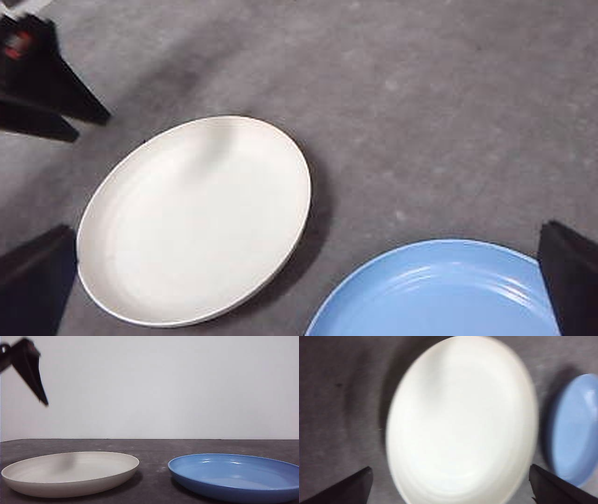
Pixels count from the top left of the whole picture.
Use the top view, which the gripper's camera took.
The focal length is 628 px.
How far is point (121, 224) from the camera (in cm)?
54.2
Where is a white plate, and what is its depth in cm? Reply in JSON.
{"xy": [196, 218], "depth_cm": 52.7}
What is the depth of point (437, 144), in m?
0.53
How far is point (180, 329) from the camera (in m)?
0.47
